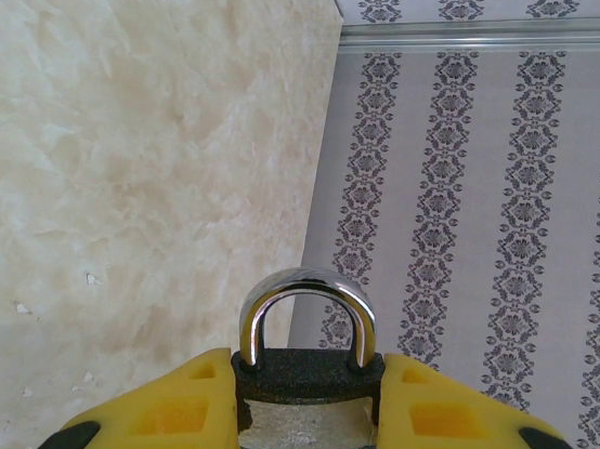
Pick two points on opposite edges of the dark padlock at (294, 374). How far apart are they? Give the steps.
True size ~ 2.9 cm
Endpoints: (235, 374), (381, 374)
Size in the image = 381 - 235 = 146 px
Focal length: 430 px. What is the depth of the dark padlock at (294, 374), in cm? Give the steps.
Depth = focal length * true size / size in the image = 430 * 2.9 / 146 = 8.5 cm
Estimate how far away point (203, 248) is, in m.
0.428
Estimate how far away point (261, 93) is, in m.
0.507
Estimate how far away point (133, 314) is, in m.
0.343
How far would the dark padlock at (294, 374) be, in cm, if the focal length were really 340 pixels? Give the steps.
Depth = focal length * true size / size in the image = 340 * 2.9 / 146 = 6.8 cm
